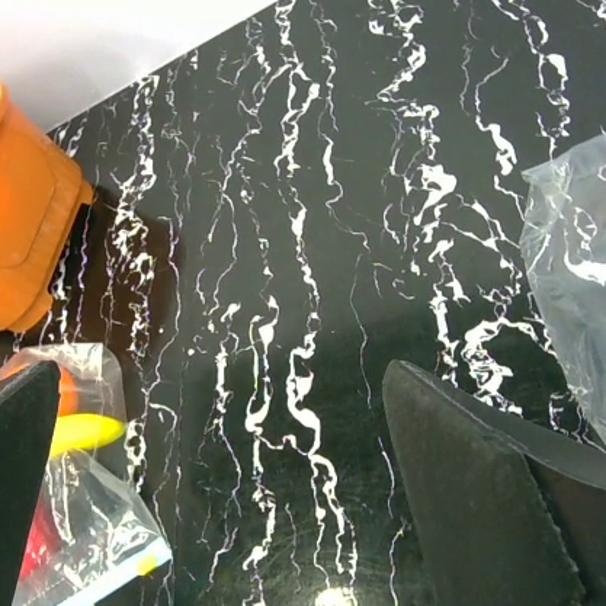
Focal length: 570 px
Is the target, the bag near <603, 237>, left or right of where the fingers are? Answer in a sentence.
To grasp the bag near <603, 237>, the jaws have to slide right.

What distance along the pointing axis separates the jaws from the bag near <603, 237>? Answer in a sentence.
In the pointing direction, the distance still to close between the jaws and the bag near <603, 237> is 192 millimeters.

